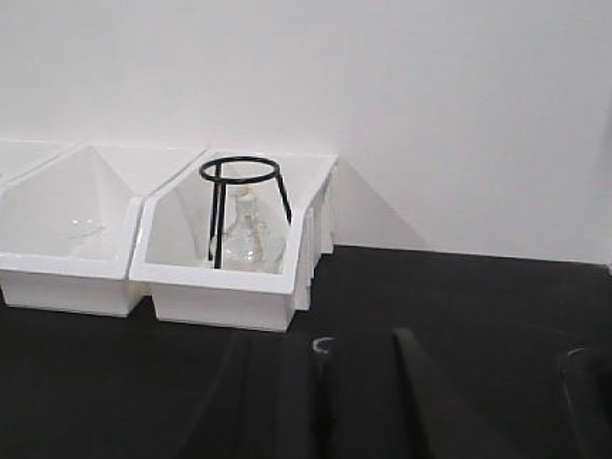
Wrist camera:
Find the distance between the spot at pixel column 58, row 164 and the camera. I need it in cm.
78.6 cm.

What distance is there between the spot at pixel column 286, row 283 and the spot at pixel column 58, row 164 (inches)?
13.0 in.

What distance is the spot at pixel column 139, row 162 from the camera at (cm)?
84.8 cm.

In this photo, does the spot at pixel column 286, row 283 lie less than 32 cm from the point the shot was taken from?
No.

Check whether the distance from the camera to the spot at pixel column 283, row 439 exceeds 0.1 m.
No.

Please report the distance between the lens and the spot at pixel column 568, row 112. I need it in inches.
29.0 in.

